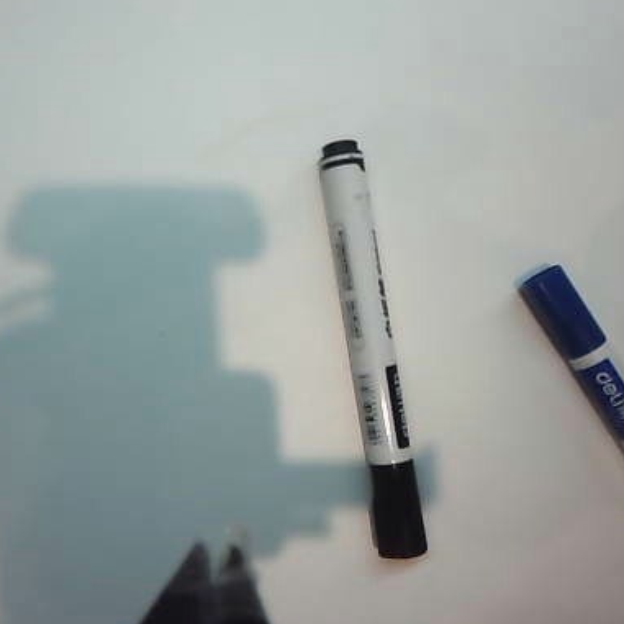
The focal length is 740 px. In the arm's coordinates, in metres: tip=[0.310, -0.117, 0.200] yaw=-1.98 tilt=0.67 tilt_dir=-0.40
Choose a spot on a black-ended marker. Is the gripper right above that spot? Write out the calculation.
Black-ended marker: at (398, 529)
Going straight down, the gripper lands at: (261, 460)
Offset right in the picture ≈ 0.047 m
Offset up in the picture ≈ -0.021 m
Picture right, in the arm's axes = (cos(yaw), sin(yaw)) = (cos(-1.98), sin(-1.98)) = (-0.398, -0.917)
Picture up, in the arm's axes = (-sin(yaw), cos(yaw)) = (0.917, -0.398)
Move = offset right × picture right + offset up × picture up = 0.047 × (-0.398, -0.917) + (-0.021) × (0.917, -0.398) = (-0.038, -0.035) m
Goal = tip + move = (0.310, -0.117) + (-0.038, -0.035) = (0.272, -0.152) m
Distance to move = √((-0.038)² + (-0.035)²) = 0.052 m
Lined up (within 0.02 m)? 0.052 ≥ 0.02, so no
